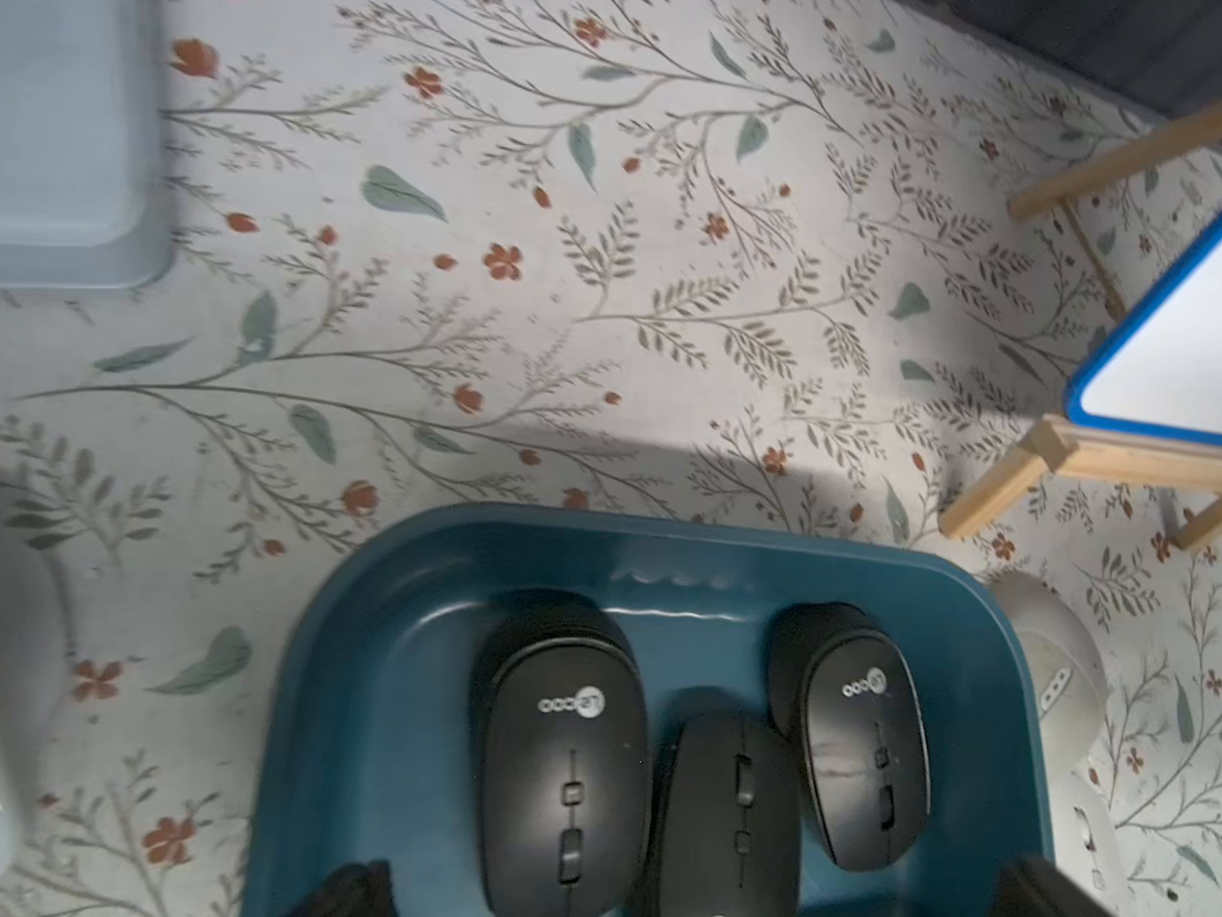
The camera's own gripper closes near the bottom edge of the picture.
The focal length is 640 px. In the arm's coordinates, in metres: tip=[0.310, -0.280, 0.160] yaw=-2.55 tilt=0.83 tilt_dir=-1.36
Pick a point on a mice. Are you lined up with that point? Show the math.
Mice: at (563, 781)
Where the gripper would land, going straight down: (543, 808)
Gap right in the picture ≈ 0.005 m
Gap up in the picture ≈ 0.007 m
Picture right, in the arm's axes = (cos(yaw), sin(yaw)) = (cos(-2.55), sin(-2.55)) = (-0.830, -0.558)
Picture up, in the arm's axes = (-sin(yaw), cos(yaw)) = (0.558, -0.830)
Move = gap right × picture right + gap up × picture up = 0.005 × (-0.830, -0.558) + 0.007 × (0.558, -0.830) = (0.000, -0.009) m
New position = tip + move = (0.310, -0.280) + (0.000, -0.009) = (0.310, -0.289) m
Distance to move = √(0.000² + (-0.009)²) = 0.009 m
Lined up (within 0.02 m)? 0.009 < 0.02, so yes
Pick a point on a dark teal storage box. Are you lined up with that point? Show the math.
Dark teal storage box: at (326, 653)
Where the gripper would land, going straight down: (543, 808)
Gap right in the picture ≈ -0.063 m
Gap up in the picture ≈ 0.040 m
Picture right, in the arm's axes = (cos(yaw), sin(yaw)) = (cos(-2.55), sin(-2.55)) = (-0.830, -0.558)
Picture up, in the arm's axes = (-sin(yaw), cos(yaw)) = (0.558, -0.830)
Move = gap right × picture right + gap up × picture up = -0.063 × (-0.830, -0.558) + 0.040 × (0.558, -0.830) = (0.075, 0.002) m
New position = tip + move = (0.310, -0.280) + (0.075, 0.002) = (0.385, -0.278) m
Distance to move = √(0.075² + 0.002²) = 0.075 m
Lined up (within 0.02 m)? 0.075 ≥ 0.02, so no
